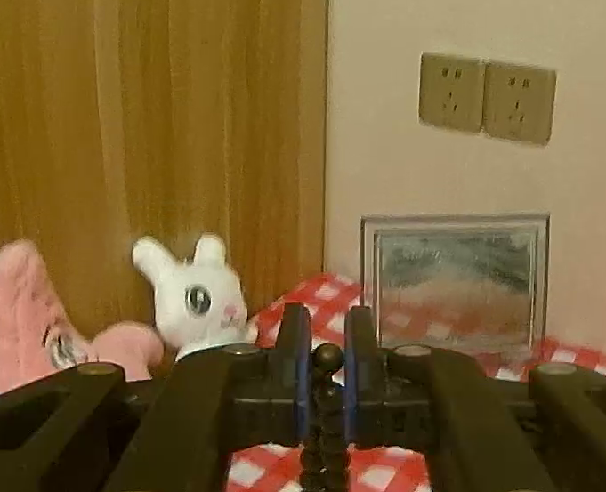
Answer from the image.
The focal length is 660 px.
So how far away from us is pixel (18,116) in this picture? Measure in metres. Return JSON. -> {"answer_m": 0.506}
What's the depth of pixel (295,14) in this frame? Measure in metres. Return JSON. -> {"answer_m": 0.781}
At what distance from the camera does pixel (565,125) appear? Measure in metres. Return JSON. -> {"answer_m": 0.708}
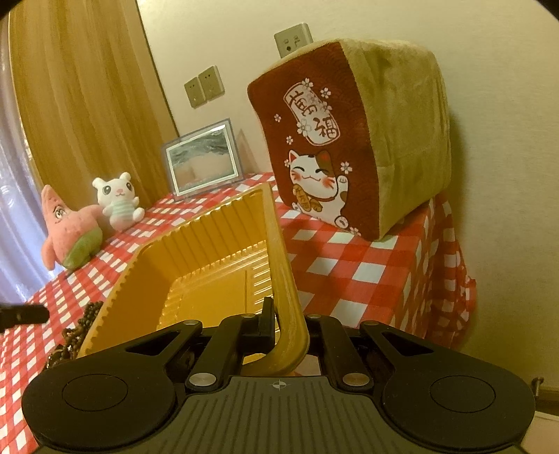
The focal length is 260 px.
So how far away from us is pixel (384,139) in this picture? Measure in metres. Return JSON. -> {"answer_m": 0.224}
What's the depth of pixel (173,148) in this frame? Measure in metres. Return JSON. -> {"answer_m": 0.659}
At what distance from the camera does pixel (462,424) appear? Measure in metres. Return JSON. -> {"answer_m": 0.033}
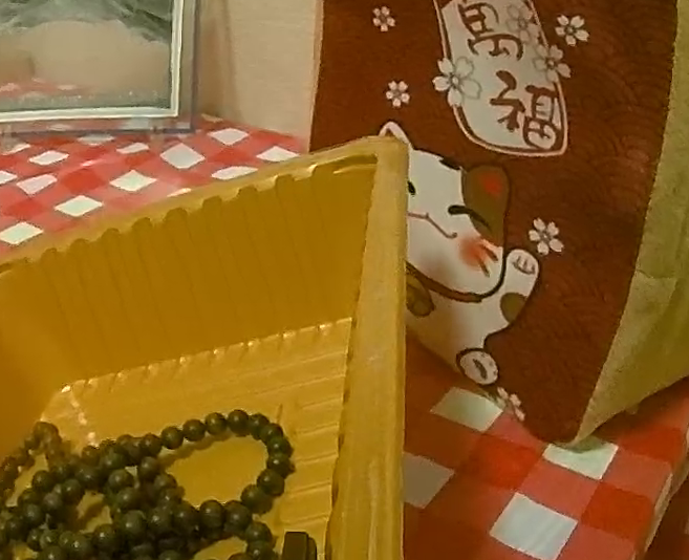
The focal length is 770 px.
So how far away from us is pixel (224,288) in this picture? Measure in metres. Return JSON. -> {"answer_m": 0.317}
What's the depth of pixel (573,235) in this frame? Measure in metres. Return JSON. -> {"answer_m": 0.300}
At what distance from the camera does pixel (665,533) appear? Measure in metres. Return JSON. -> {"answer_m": 0.524}
